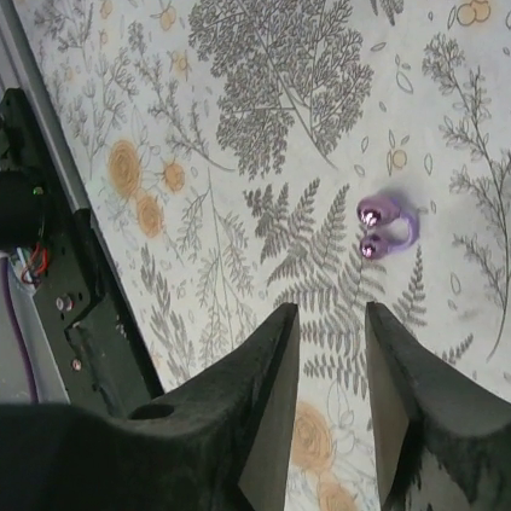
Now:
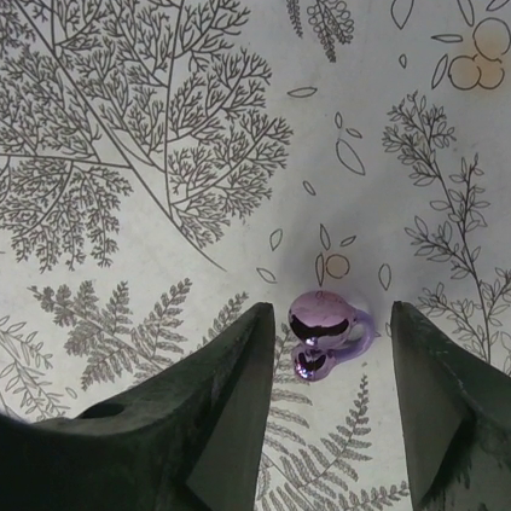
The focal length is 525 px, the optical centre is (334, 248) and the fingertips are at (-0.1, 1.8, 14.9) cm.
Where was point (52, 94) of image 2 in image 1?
[264, 73]
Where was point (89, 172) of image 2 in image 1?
[276, 114]
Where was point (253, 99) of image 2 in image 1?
[353, 56]
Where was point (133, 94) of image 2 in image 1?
[298, 66]
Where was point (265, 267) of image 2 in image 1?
[359, 164]
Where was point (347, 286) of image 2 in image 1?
[405, 174]
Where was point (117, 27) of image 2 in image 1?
[294, 31]
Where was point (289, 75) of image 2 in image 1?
[371, 38]
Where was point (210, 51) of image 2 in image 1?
[334, 33]
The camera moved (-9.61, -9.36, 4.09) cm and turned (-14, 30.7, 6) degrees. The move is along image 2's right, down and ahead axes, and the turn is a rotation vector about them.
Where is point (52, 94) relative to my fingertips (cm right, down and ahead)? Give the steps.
Same point in image 1: (264, 73)
Lens distortion: small
Corrected for the turn = (264, 73) rotated by (14, -30.7, -6) degrees = (-162, -140)
Parallax in y = -140 − 94 = -234 px
Pixels from centre = -140 − 248 = -388 px
Depth = (focal length × move down − pixels from centre × move ahead) / parallax = (525 × (-9.36) − (-388) × 4.09) / (-234) = (-4914 − (-1586.92)) / (-234) = -3327.08 / (-234) = 14.2 cm
Right of the camera = (x − centre x) × depth / focal length = (52 − 334) × 14.2 / 525 = -7.6 cm
Down from the camera = (y − centre y) × depth / focal length = (94 − 248) × 14.2 / 525 = -4.2 cm
Offset = (right, down, depth) − fingertips = (-7.6, -4.2, 14.2) − (-0.1, 1.8, 14.9) = (-7.5, -6.0, -0.7) cm
Between the fingers? no
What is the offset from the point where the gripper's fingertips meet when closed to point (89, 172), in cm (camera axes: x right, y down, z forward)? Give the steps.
Same point in image 1: (276, 114)
Lens distortion: small
Corrected for the turn = (276, 114) rotated by (14, -30.7, -6) degrees = (-124, -70)
Parallax in y = -70 − 172 = -242 px
Pixels from centre = -70 − 248 = -318 px
Depth = (focal length × move down − pixels from centre × move ahead) / parallax = (525 × (-9.36) − (-318) × 4.09) / (-242) = (-4914 − (-1300.62)) / (-242) = -3613.38 / (-242) = 14.9 cm
Right of the camera = (x − centre x) × depth / focal length = (89 − 334) × 14.9 / 525 = -7.0 cm
Down from the camera = (y − centre y) × depth / focal length = (172 − 248) × 14.9 / 525 = -2.2 cm
Offset = (right, down, depth) − fingertips = (-7.0, -2.2, 14.9) − (-0.1, 1.8, 14.9) = (-6.9, -4.0, 0.0) cm
Between the fingers? no
